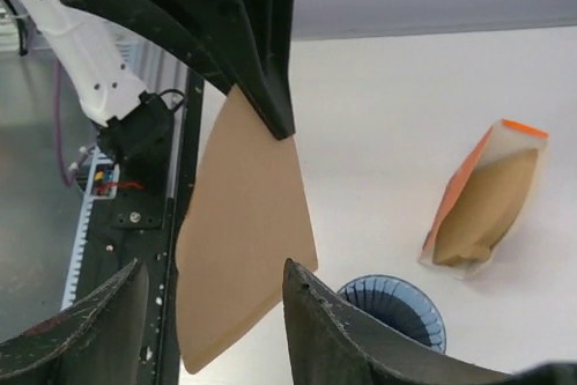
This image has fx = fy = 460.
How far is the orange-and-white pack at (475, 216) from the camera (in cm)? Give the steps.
Physical size ≈ 17.3 cm
Endpoints: (453, 267), (518, 122)
Size in pixels = sqrt((518 - 453)^2 + (267 - 122)^2) = 159 px
Depth = focal length * physical size / size in pixels = 460 * 17.3 / 159 = 50.1 cm
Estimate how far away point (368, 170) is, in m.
0.614
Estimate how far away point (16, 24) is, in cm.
78.8
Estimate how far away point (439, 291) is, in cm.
52.8
